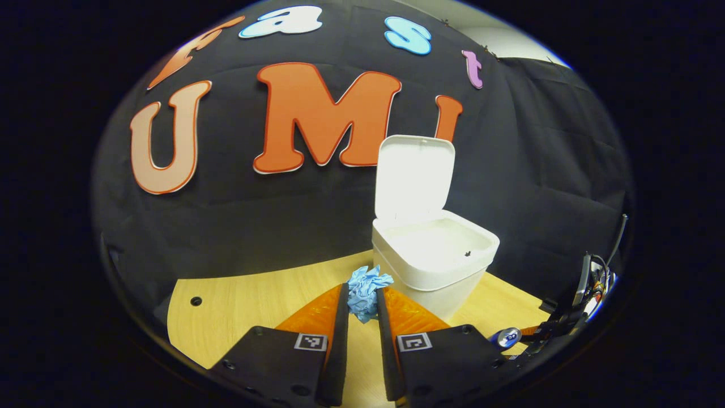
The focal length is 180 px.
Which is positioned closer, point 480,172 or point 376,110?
point 376,110

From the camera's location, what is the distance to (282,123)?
329 mm

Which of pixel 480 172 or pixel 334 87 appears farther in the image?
pixel 480 172

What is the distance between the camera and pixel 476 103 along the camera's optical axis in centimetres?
59.3

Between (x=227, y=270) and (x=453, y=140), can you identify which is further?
(x=453, y=140)

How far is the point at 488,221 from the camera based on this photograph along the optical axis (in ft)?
2.46

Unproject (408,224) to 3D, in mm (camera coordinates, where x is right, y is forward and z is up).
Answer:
(105, 401, -45)

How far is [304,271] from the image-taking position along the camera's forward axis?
1.698 feet

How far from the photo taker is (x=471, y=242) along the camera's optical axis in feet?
1.15

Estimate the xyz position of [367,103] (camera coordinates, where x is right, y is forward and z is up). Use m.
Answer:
(0.014, 0.399, 0.303)

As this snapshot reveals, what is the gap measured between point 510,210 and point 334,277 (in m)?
0.85

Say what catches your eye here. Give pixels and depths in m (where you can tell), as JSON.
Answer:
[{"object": "white plastic desktop bin", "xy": [433, 263]}, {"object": "crumpled blue paper ball", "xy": [365, 290], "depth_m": 0.128}]

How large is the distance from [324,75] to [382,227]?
427 millimetres

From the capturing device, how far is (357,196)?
0.52 m

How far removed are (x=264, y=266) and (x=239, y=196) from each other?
25.3cm

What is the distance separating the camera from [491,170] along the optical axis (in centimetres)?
69.3

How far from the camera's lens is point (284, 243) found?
0.47m

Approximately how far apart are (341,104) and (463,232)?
45.0 cm
